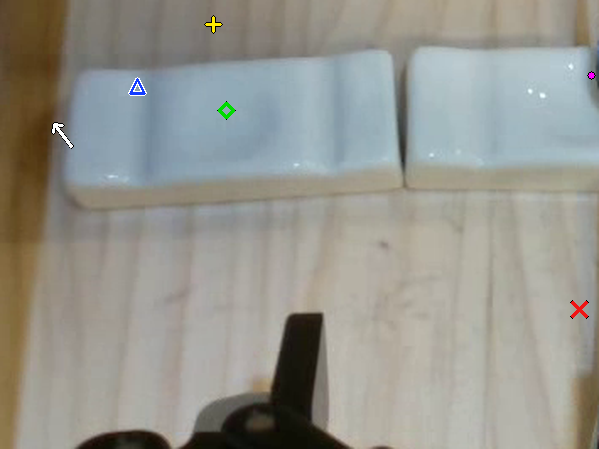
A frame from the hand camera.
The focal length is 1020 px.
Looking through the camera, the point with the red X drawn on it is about 31.2 cm away.
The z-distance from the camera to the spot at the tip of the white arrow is 34.7 cm.
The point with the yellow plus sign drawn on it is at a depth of 34.8 cm.
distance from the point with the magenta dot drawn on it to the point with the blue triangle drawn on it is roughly 14.3 cm
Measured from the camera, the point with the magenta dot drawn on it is 30.7 cm away.
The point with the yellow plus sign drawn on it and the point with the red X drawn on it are 15.4 cm apart.
